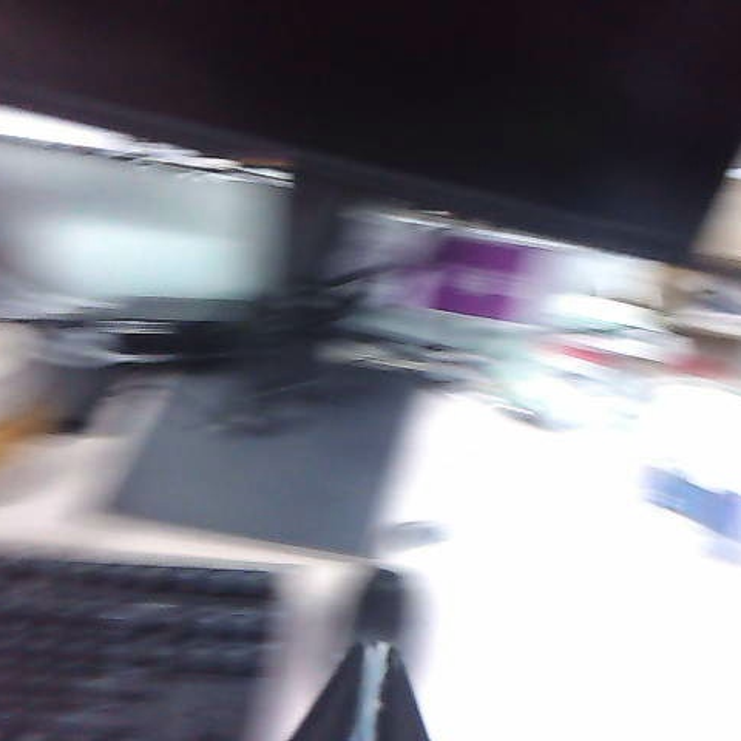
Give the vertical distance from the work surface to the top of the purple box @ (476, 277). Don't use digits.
six inches
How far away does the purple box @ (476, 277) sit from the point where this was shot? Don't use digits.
twenty-four inches
